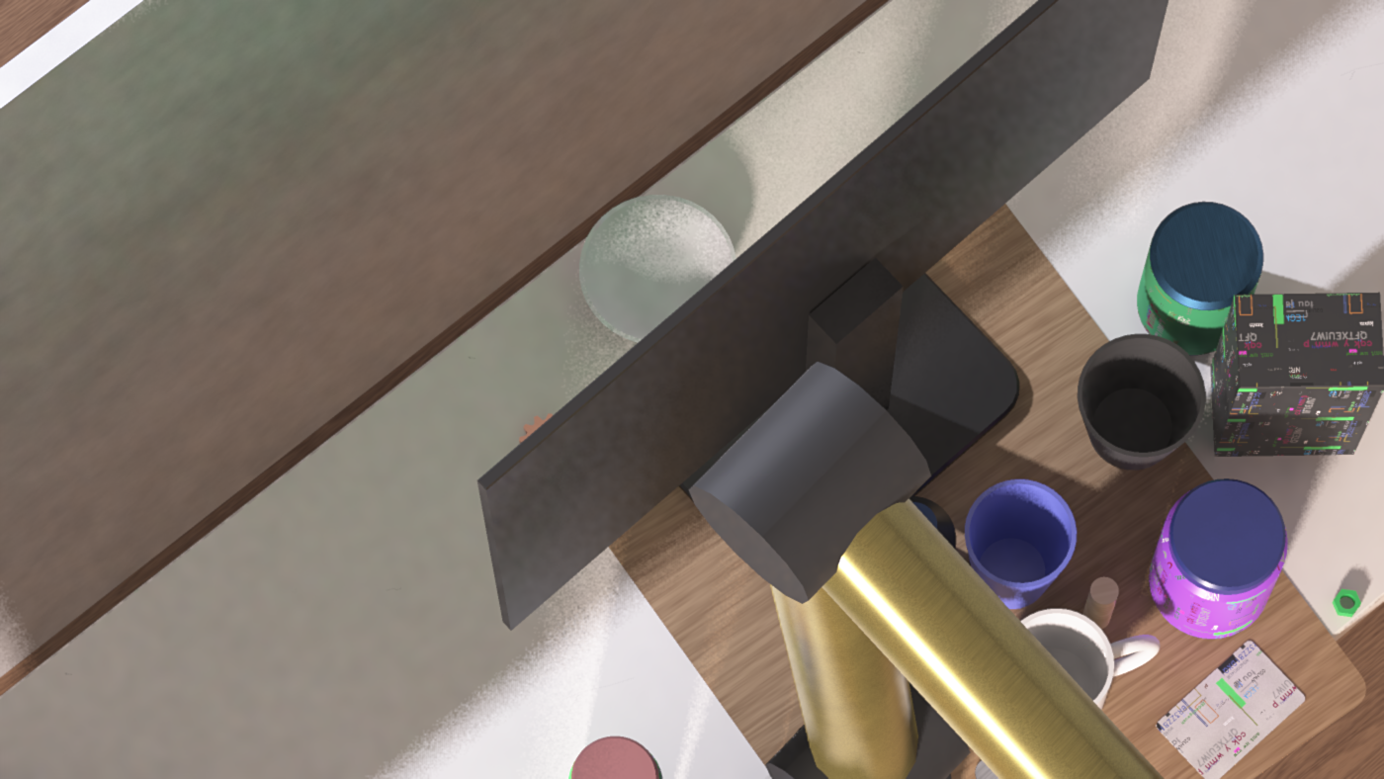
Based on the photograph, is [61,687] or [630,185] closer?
[61,687]

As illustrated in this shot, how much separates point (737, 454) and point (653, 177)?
55.93 inches

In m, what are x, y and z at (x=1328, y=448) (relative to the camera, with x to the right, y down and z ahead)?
(0.419, 0.039, 3.237)

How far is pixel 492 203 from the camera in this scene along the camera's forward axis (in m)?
3.76

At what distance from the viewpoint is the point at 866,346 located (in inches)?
120.12

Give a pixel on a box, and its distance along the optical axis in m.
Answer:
(1297, 374), 3.100 m

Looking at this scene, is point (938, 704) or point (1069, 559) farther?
point (1069, 559)

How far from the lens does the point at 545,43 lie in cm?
353.7

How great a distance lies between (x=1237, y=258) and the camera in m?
3.18

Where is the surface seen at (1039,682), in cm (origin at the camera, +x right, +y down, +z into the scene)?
(18.5, 15.6, 261.5)

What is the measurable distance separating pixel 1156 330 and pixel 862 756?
1.463ft

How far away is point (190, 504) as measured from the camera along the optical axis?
384.9 centimetres

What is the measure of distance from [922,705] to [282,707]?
1.462ft

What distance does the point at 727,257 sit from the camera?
3271 millimetres

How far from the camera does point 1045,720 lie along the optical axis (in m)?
2.61

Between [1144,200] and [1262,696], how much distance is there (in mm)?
348

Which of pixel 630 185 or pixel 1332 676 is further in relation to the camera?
pixel 630 185

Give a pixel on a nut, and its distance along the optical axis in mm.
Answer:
[1346, 611], 3215 mm

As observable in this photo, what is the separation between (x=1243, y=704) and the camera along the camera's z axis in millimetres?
3205
